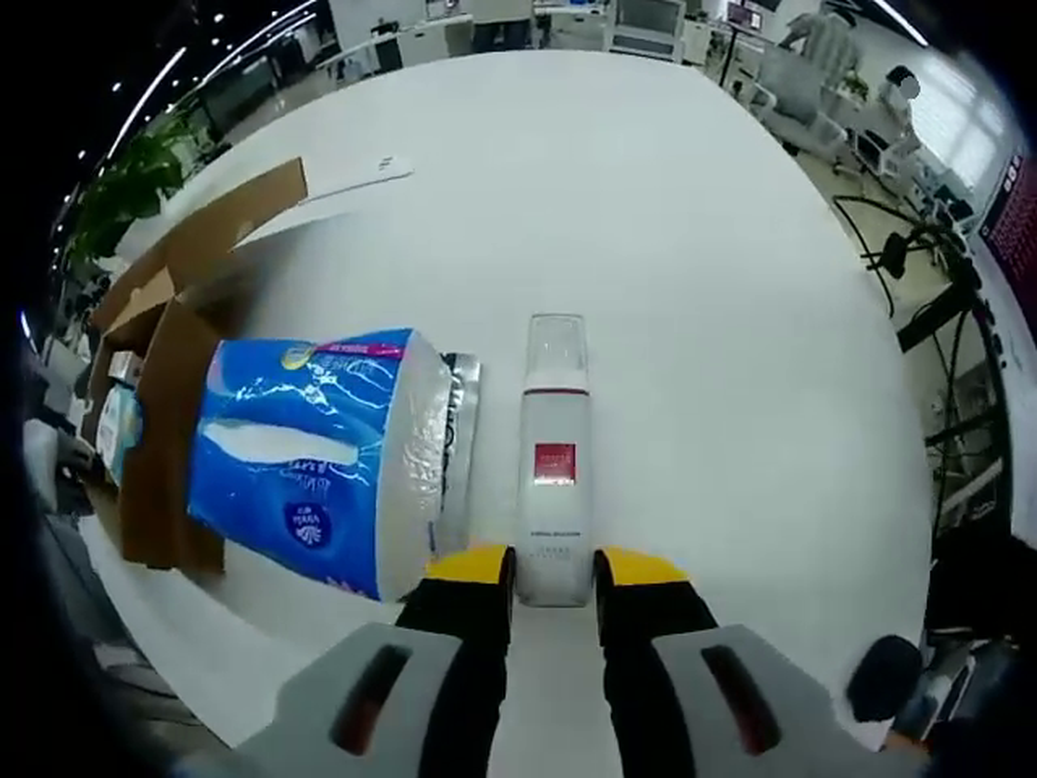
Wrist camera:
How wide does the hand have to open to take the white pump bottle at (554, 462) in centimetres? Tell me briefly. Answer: 2.6 cm wide.
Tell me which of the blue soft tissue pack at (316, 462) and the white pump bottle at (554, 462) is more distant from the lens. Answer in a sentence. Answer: The white pump bottle sits farther back.
